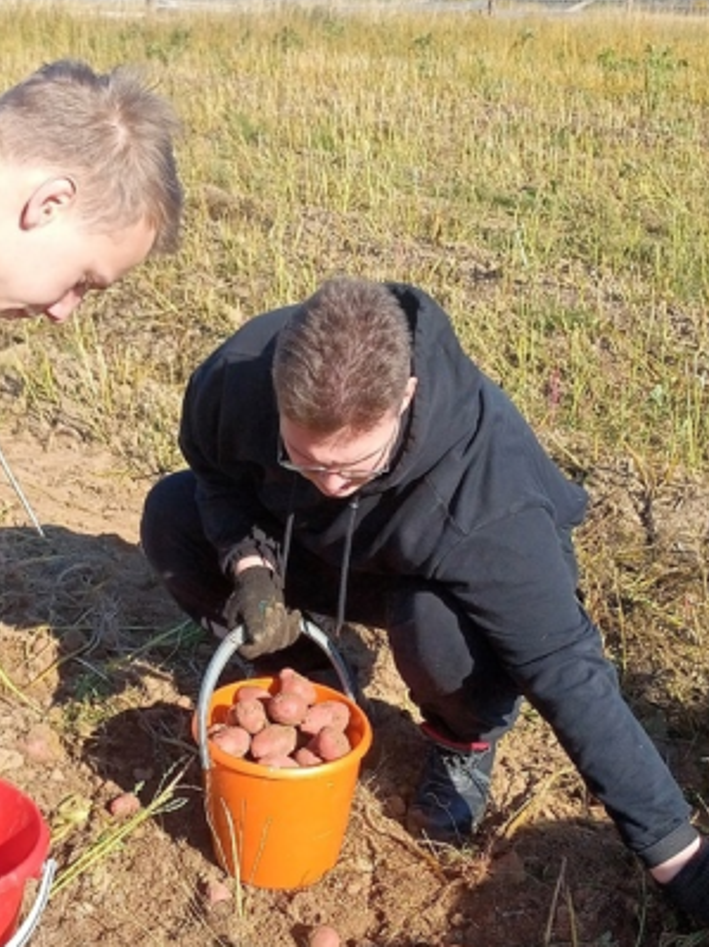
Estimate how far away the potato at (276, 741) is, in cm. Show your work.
Opposite edges: (251, 742), (296, 742)
Physical size ≈ 8.3 cm
Apparent size = 296 - 251 = 45 px
Focal length ≈ 1270 px
Depth = focal length * physical size / apparent size = 1270 * 8.3 / 45 = 234.2 cm
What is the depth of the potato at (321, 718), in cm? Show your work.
Opposite edges: (299, 726), (349, 715)
Physical size ≈ 9.6 cm
Apparent size = sqrt((349 - 299)^2 + (726 - 715)^2) = 51 px
Depth = focal length * physical size / apparent size = 1270 * 9.6 / 51 = 239.1 cm
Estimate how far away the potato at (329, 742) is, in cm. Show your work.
Opposite edges: (318, 757), (345, 731)
Physical size ≈ 6.6 cm
Apparent size = sqrt((345 - 318)^2 + (757 - 731)^2) = 37 px
Depth = focal length * physical size / apparent size = 1270 * 6.6 / 37 = 226.5 cm
